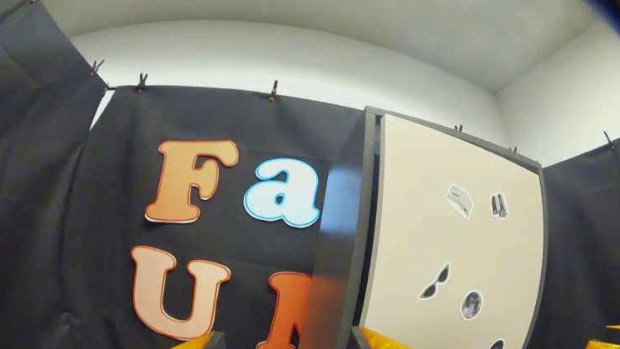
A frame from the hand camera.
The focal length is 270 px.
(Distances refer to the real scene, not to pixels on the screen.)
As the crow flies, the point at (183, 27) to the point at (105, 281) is 217.0cm.
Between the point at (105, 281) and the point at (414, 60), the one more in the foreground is the point at (105, 281).
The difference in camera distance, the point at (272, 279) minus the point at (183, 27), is -109.3cm.
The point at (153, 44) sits 161.9cm from the camera.
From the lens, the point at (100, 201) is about 64.2cm away.
